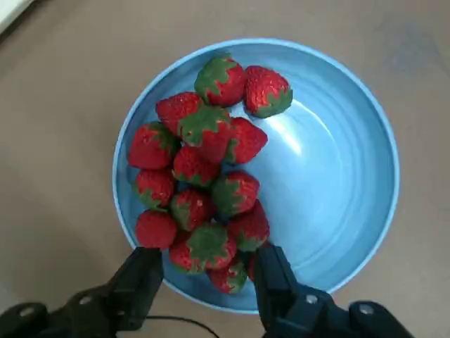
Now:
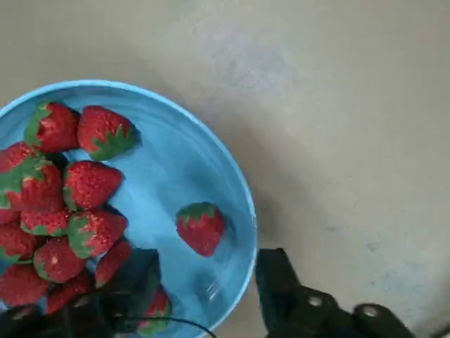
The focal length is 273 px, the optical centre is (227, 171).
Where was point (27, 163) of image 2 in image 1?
[207, 109]
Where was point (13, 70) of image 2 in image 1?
[176, 27]
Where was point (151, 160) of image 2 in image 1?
[293, 125]
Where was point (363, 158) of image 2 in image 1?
out of view
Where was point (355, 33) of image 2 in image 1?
out of view
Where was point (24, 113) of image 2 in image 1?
[193, 65]
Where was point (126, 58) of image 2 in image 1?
[287, 27]
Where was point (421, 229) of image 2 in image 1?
out of view
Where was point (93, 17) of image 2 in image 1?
out of view
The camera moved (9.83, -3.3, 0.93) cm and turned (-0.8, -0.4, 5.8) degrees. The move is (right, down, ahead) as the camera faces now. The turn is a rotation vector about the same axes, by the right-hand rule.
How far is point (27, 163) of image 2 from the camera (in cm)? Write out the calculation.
Match in image 1: (207, 109)
Lens distortion: small
With the camera's turn undone = (207, 109) rotated by (0.8, 0.4, -5.8) degrees = (202, 107)
Shift in x = 202 - 27 = 175 px
Pixels from centre = 202 - 227 = -25 px
Depth = (focal length * move right - pixels from centre * move ahead) / shift = (273 * 9.83 - (-25) * 0.93) / 175 = (2683.59 - (-23.25)) / 175 = 2706.84 / 175 = 15.5 cm
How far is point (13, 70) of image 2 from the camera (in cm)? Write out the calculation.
Match in image 1: (176, 27)
Lens distortion: small
With the camera's turn undone = (176, 27) rotated by (0.8, 0.4, -5.8) degrees = (163, 28)
Shift in x = 163 - 13 = 150 px
Pixels from centre = 163 - 227 = -64 px
Depth = (focal length * move right - pixels from centre * move ahead) / shift = (273 * 9.83 - (-64) * 0.93) / 150 = (2683.59 - (-59.52)) / 150 = 2743.11 / 150 = 18.3 cm
